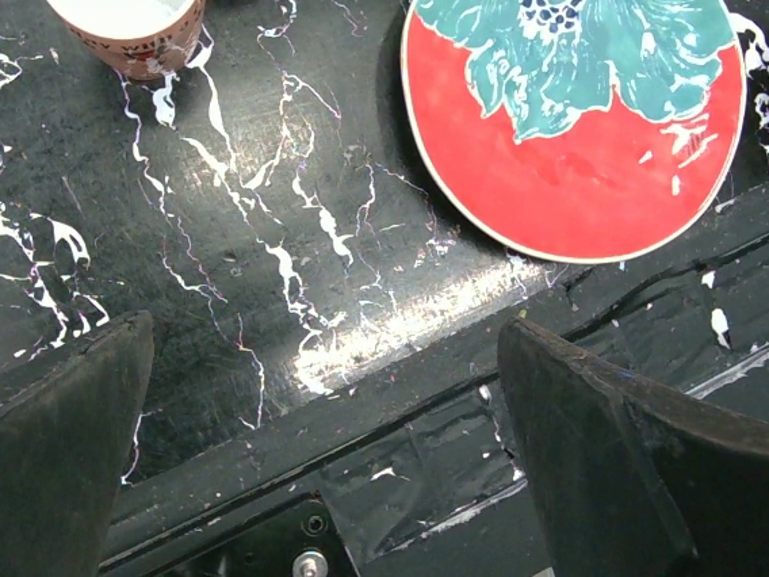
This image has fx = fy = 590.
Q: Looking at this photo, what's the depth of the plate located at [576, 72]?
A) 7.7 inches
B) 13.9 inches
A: B)
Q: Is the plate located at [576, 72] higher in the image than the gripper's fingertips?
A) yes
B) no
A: A)
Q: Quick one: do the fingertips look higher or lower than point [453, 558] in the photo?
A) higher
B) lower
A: A)
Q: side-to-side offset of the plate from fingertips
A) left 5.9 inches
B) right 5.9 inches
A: B)
